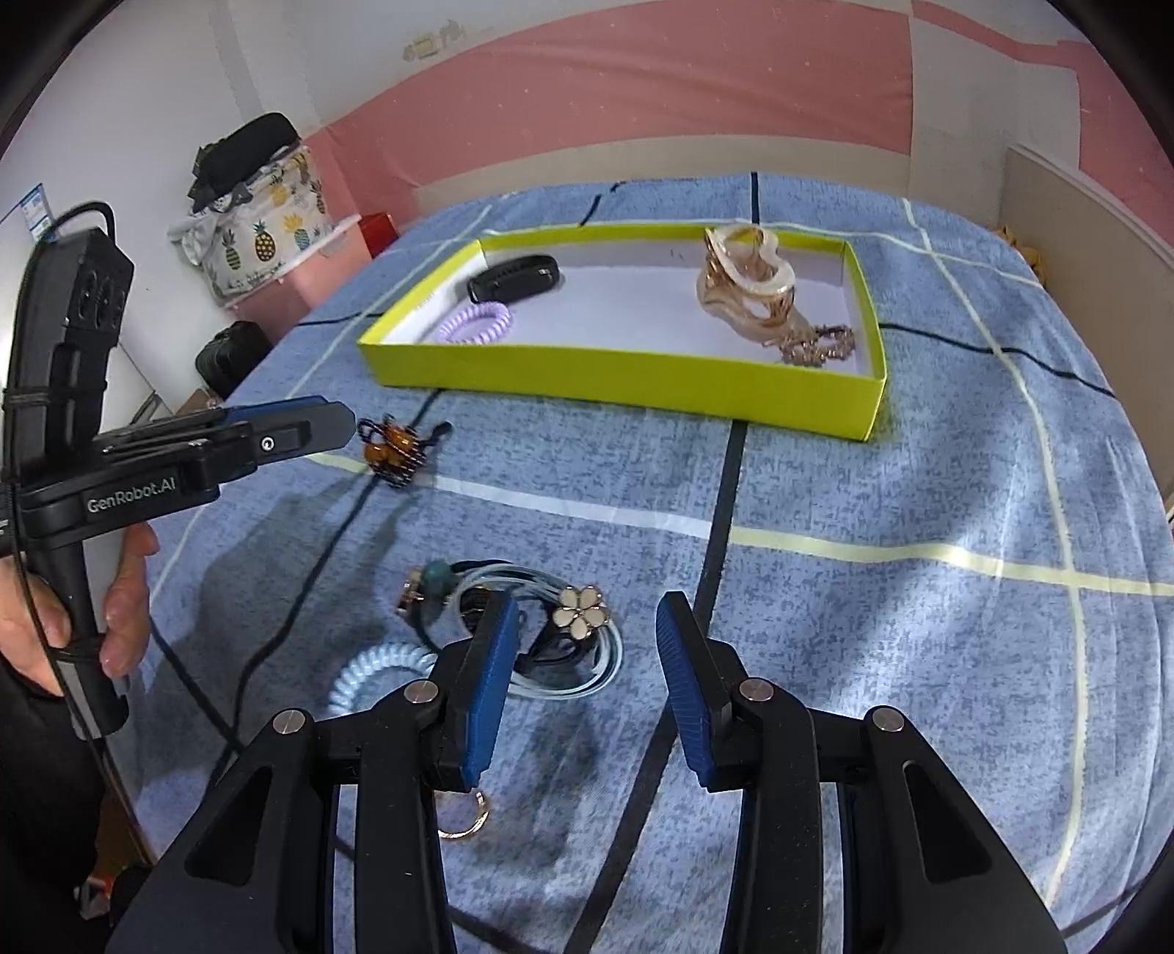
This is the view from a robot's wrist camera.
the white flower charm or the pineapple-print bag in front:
The white flower charm
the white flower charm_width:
0.017 metres
